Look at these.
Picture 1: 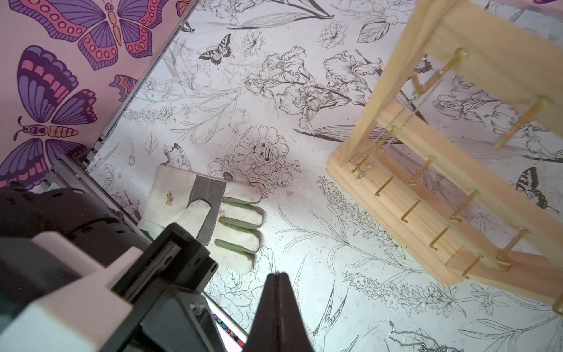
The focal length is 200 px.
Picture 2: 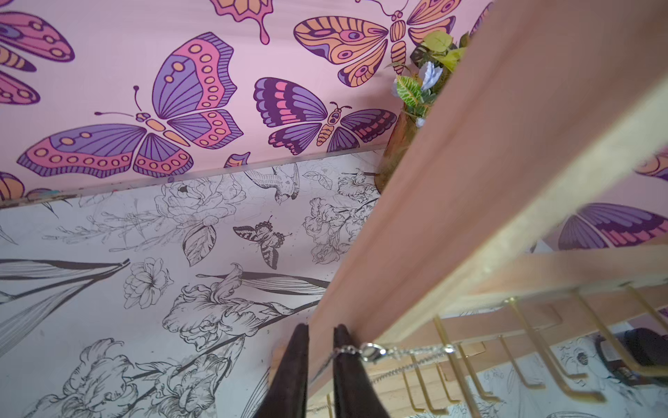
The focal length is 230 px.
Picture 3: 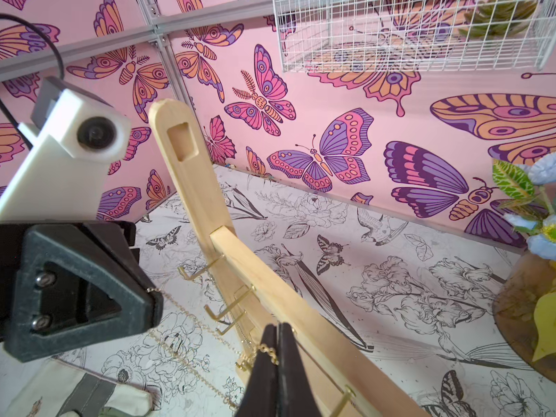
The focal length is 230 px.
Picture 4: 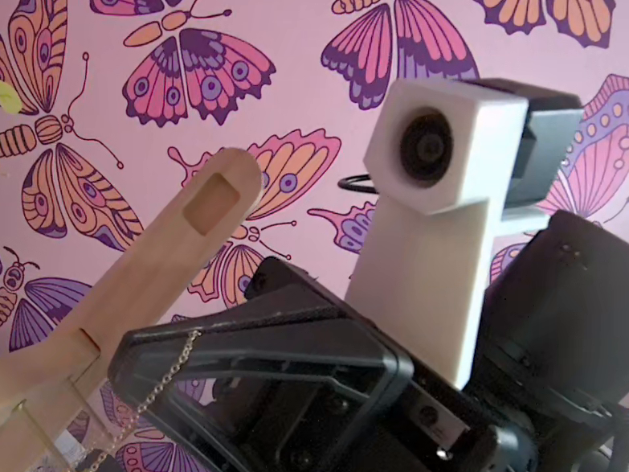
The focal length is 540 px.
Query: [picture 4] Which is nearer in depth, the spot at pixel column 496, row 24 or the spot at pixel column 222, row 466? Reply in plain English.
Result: Of the spot at pixel column 496, row 24 and the spot at pixel column 222, row 466, the camera is closer to the spot at pixel column 222, row 466.
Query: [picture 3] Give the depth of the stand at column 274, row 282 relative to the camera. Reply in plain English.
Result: The stand at column 274, row 282 sits 15.8cm from the camera.
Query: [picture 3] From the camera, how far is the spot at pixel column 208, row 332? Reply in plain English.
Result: The distance between the lens and the spot at pixel column 208, row 332 is 41.6cm.
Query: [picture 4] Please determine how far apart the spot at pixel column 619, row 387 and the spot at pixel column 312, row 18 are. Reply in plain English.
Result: Straight-line distance, the spot at pixel column 619, row 387 to the spot at pixel column 312, row 18: 51.1cm.
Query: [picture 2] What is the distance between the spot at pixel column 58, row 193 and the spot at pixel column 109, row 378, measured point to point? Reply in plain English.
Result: From the spot at pixel column 58, row 193 to the spot at pixel column 109, row 378 it is 29.4cm.
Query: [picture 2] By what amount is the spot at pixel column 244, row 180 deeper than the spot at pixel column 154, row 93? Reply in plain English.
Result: From the viewpoint, the spot at pixel column 244, row 180 is farther than the spot at pixel column 154, row 93 by approximately 10.9cm.
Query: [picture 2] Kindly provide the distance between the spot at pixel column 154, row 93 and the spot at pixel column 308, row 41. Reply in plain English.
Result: The distance from the spot at pixel column 154, row 93 to the spot at pixel column 308, row 41 is 24.7cm.
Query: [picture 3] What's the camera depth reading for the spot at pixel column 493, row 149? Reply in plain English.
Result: The spot at pixel column 493, row 149 sits 39.7cm from the camera.
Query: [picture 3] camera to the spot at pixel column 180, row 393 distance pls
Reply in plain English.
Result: From where the picture was taken, the spot at pixel column 180, row 393 is about 35.8cm away.
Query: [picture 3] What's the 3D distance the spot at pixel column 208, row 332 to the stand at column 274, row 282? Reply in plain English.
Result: The estimated distance from the stand at column 274, row 282 to the spot at pixel column 208, row 332 is 32.6cm.
